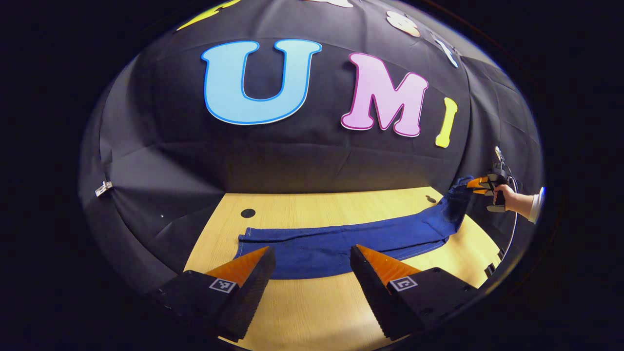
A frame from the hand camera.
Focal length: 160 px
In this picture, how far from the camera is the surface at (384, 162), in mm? 581mm.
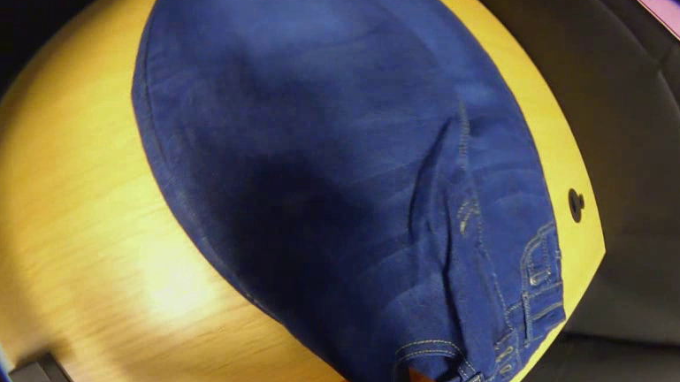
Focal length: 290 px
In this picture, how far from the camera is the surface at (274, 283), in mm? 110mm.
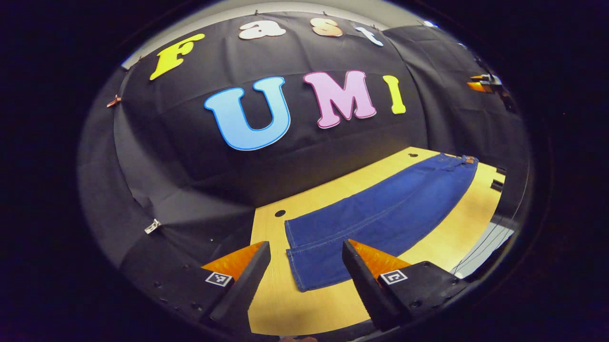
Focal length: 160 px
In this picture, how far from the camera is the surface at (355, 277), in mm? 82mm.
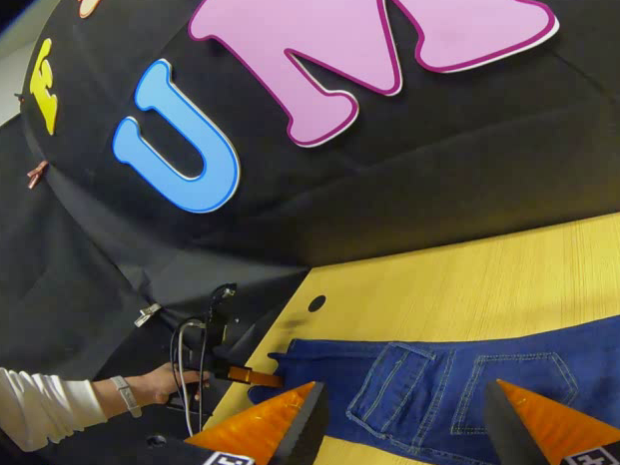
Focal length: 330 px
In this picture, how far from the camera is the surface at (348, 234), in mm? 582mm.
